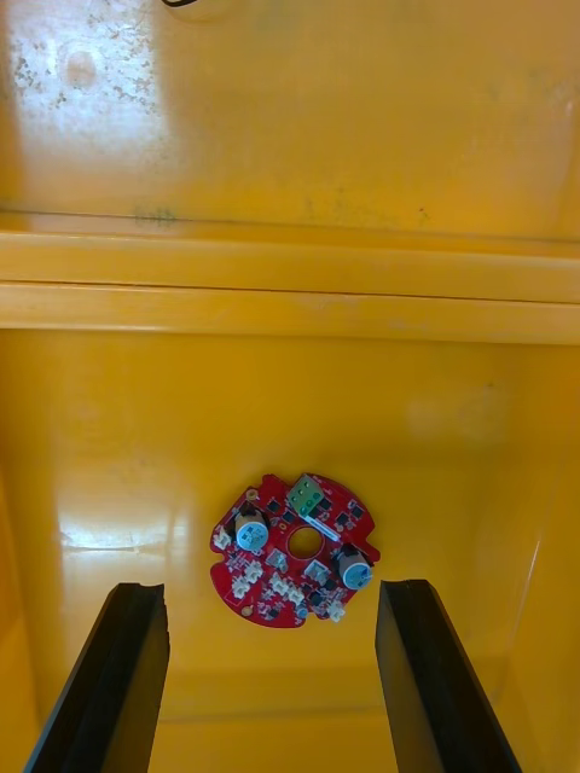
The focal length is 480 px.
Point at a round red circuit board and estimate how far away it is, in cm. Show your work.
Pixel: (293, 551)
Edges: (242, 616), (345, 488)
Size in pixels = √((345 − 242)² + (616 − 488)²) = 164 px
True size ≈ 9.0 cm
Distance from the camera = focal length × true size ÷ size in pixels = 480 × 9.0 ÷ 164 = 26.3 cm
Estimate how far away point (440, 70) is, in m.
0.196
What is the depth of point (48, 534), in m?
0.252
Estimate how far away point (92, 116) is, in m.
0.191
